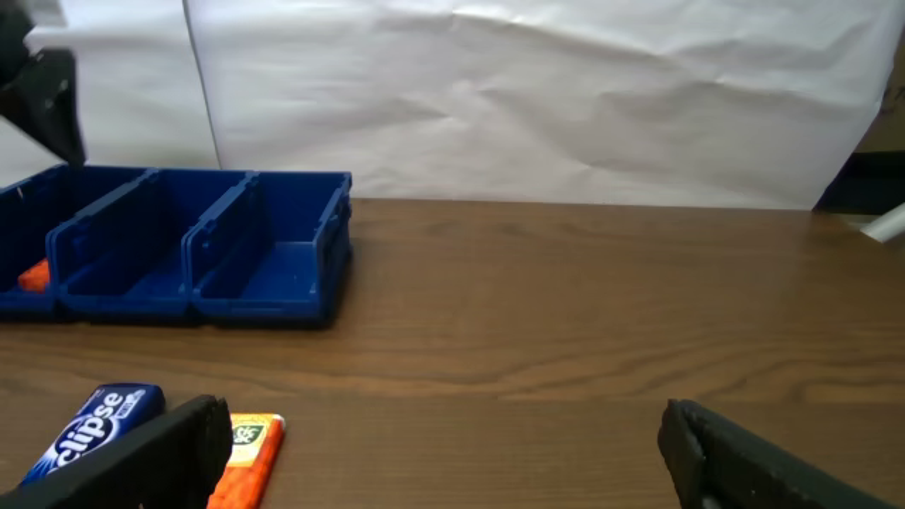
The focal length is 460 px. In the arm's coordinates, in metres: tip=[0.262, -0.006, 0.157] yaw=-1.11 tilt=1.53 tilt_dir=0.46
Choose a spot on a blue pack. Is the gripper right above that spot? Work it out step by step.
Blue pack: at (89, 426)
Spot straight below the gripper: below the image
Offset right in the image ≈ -0.200 m
Offset up in the image ≈ 0.100 m
Image right, in the arm's axes = (cos(yaw), sin(yaw)) = (cos(-1.11), sin(-1.11)) = (0.445, -0.896)
Image up, in the arm's axes = (-sin(yaw), cos(yaw)) = (0.896, 0.445)
Move = offset right · image right + offset up · image up = -0.200 · (0.445, -0.896) + 0.100 · (0.896, 0.445) = (0.001, 0.224) m
New position = tip + move = (0.262, -0.006) + (0.001, 0.224) = (0.263, 0.218) m
Distance to move = √(0.001² + 0.224²) = 0.224 m
Lined up (within 0.02 m)? 0.224 ≥ 0.02, so no
